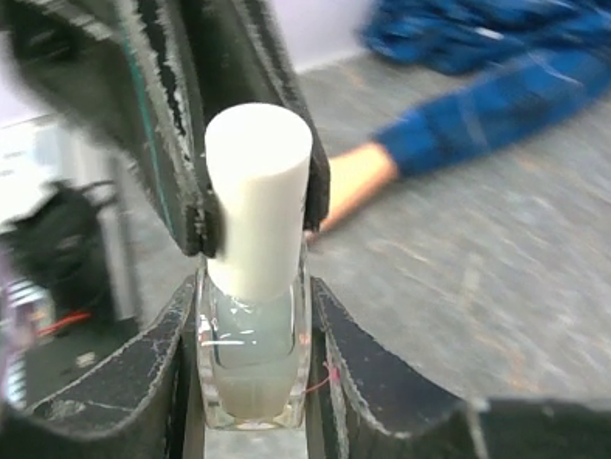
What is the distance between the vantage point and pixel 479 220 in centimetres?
62.9

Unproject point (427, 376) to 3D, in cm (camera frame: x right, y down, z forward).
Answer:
(10.4, 12.6, 53.4)

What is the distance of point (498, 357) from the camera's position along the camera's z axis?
21.22 inches

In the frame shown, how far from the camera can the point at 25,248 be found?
0.49 m

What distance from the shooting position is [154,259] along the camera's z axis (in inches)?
25.15

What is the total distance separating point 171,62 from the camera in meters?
0.10

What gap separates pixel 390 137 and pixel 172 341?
54.9 cm

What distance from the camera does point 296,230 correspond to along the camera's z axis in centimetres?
9.7

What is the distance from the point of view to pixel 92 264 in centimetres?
57.0

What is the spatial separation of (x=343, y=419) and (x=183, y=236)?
0.131 feet

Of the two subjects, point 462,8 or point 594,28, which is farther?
point 462,8

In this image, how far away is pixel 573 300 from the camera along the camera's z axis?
22.31 inches

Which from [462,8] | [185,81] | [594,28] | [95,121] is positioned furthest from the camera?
[462,8]

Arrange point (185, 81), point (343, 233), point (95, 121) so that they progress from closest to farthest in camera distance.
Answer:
point (185, 81), point (95, 121), point (343, 233)

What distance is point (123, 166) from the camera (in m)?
0.73

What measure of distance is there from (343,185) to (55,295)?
0.30m

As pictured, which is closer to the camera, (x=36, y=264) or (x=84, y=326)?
(x=36, y=264)

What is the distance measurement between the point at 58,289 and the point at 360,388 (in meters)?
0.52

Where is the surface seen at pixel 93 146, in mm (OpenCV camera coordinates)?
(-268, -105, 746)

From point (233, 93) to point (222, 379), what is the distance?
0.05 m

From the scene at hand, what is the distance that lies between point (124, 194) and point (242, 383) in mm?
626

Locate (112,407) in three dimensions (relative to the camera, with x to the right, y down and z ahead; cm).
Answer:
(-2.6, 2.4, 8.1)

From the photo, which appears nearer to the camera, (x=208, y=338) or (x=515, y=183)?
(x=208, y=338)
